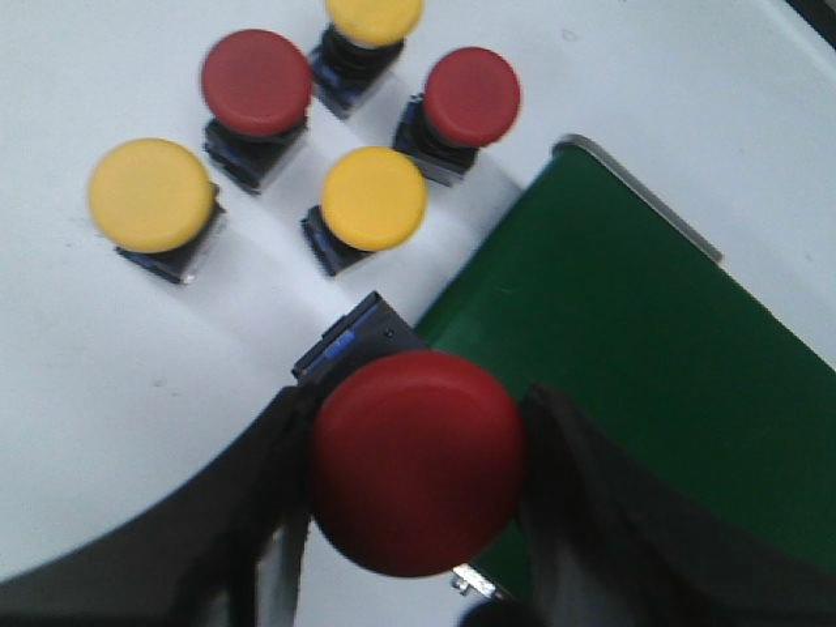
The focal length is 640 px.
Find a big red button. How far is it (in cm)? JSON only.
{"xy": [418, 460], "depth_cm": 10.8}
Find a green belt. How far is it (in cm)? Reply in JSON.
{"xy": [653, 393], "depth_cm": 24.7}
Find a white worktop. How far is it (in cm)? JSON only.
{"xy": [106, 367], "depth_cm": 26.8}
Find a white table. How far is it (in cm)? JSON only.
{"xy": [119, 393], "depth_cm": 26.8}
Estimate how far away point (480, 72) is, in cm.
24.2
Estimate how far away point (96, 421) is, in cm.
26.4
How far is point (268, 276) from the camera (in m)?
0.289
